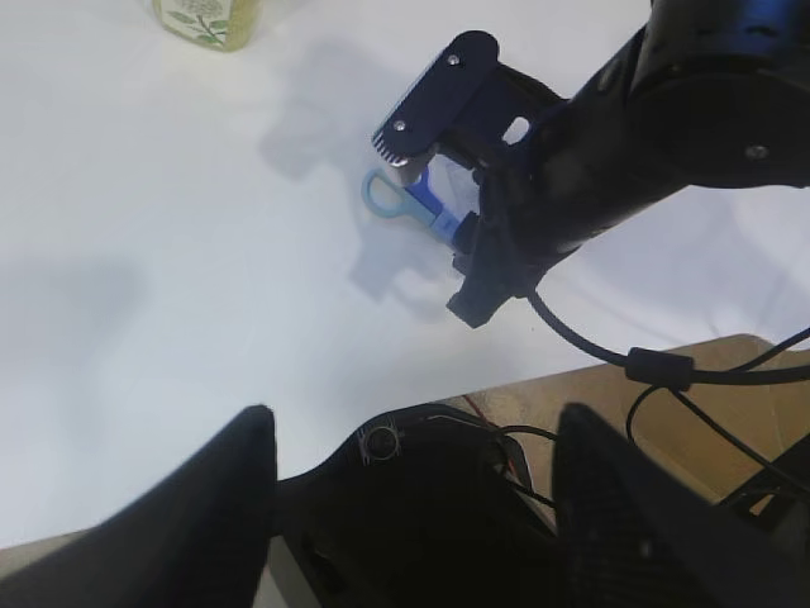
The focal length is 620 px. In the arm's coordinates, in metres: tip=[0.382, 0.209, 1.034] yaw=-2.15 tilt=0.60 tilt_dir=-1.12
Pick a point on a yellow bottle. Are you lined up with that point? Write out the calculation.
Yellow bottle: at (215, 24)
Spot straight below the gripper: (262, 393)
Gap right in the image ≈ -0.037 m
Gap up in the image ≈ 0.214 m
Image right, in the arm's axes = (cos(yaw), sin(yaw)) = (cos(-2.15), sin(-2.15)) = (-0.547, -0.837)
Image up, in the arm's axes = (-sin(yaw), cos(yaw)) = (0.837, -0.547)
Move = gap right × image right + gap up × image up = -0.037 × (-0.547, -0.837) + 0.214 × (0.837, -0.547) = (0.199, -0.086) m
Goal = tip + move = (0.382, 0.209) + (0.199, -0.086) = (0.581, 0.123) m
Length of the move = √(0.199² + (-0.086)²) = 0.217 m
Lined up (within 0.02 m)? 0.217 ≥ 0.02, so no
